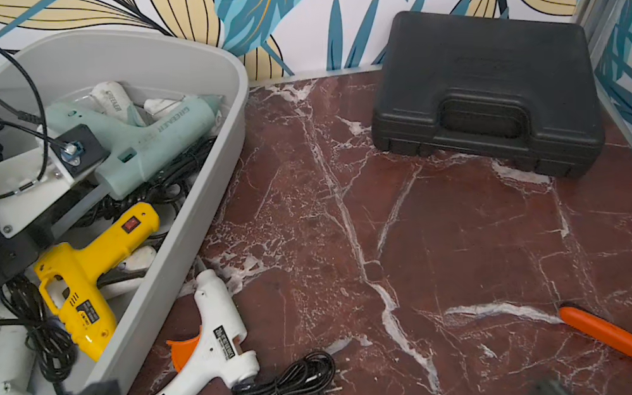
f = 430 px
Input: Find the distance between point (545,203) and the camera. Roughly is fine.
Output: Around 0.45 meters.
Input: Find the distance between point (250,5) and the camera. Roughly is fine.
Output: Around 0.54 meters.
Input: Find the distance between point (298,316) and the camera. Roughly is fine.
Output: Around 0.42 meters.
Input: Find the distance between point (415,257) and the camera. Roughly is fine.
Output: Around 0.44 meters.
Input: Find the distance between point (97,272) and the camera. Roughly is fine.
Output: Around 0.40 meters.
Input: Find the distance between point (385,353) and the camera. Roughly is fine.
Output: Around 0.39 meters.
